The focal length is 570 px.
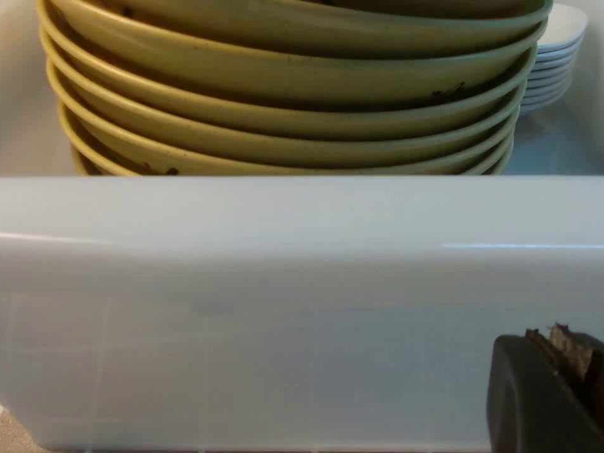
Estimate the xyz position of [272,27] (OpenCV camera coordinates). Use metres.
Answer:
(-0.008, -0.056, 0.161)

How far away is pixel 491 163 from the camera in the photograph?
22.1 centimetres

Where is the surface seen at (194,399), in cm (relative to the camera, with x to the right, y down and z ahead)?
(-3.4, 5.6, 18.3)

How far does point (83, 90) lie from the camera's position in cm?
20.0

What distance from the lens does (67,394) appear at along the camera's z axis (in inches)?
7.28

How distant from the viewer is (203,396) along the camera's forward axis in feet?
0.591

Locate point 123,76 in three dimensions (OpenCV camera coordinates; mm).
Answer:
(-56, -47, 184)

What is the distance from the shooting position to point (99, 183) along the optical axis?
0.434 ft

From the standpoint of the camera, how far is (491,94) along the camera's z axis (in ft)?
0.643

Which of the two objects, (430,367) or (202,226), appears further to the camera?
(430,367)

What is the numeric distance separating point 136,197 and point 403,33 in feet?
0.299

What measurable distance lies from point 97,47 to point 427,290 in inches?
5.41

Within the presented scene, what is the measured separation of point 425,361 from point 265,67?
9.5cm

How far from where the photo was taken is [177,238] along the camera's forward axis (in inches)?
4.64

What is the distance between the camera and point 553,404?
3.46 inches

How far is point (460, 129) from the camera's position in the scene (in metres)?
0.196

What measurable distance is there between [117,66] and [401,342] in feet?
0.413

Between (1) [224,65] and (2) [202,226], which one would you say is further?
(1) [224,65]

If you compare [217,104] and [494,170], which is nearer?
[217,104]

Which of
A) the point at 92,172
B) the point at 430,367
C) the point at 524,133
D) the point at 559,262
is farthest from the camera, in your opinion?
the point at 524,133

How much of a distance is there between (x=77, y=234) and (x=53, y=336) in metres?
0.047

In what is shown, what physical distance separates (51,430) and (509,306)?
17.4cm

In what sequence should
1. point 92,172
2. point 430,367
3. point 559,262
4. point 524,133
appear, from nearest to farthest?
point 559,262, point 430,367, point 92,172, point 524,133
